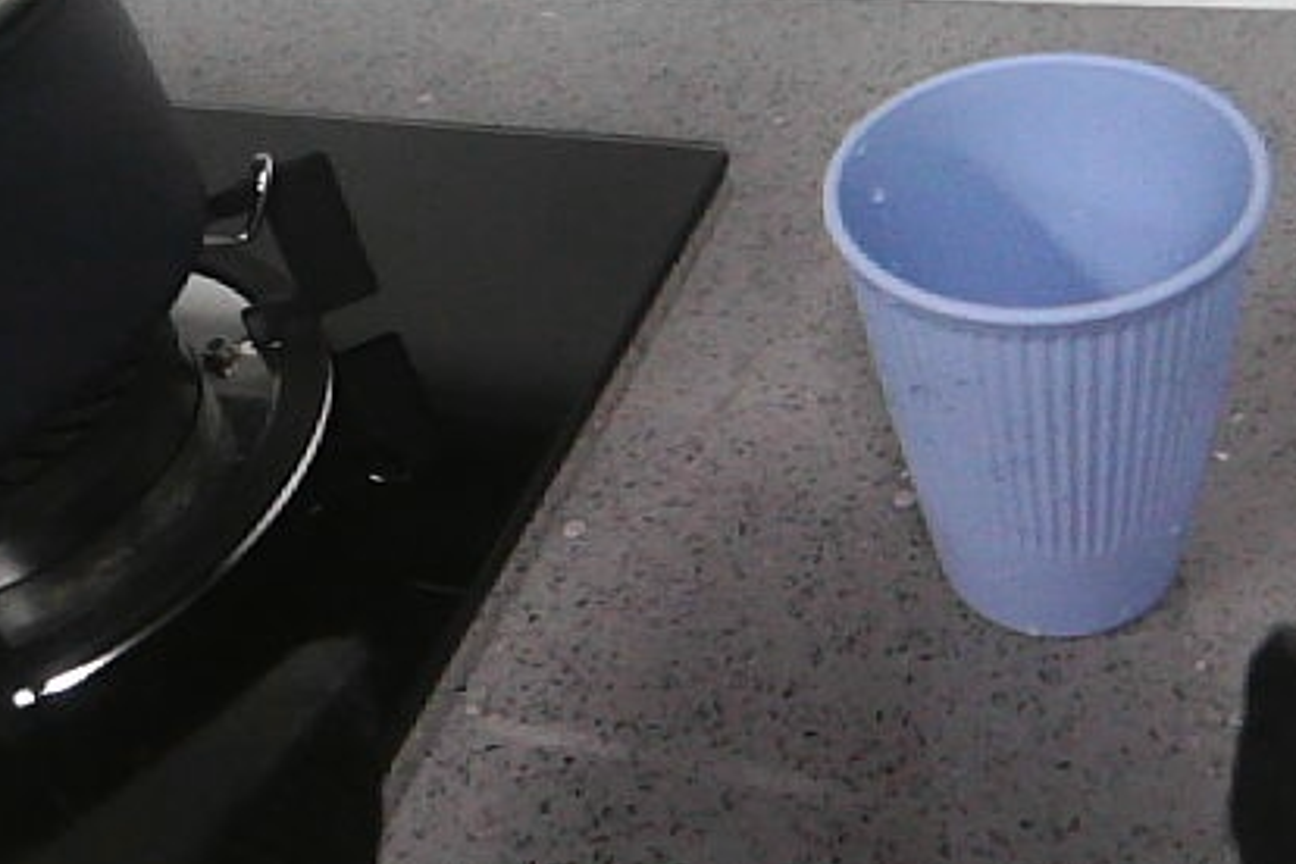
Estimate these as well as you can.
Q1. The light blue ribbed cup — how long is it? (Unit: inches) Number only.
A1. 4.7

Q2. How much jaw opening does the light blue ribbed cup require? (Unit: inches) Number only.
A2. 2.9

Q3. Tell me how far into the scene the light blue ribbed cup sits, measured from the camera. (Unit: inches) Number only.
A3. 13.1

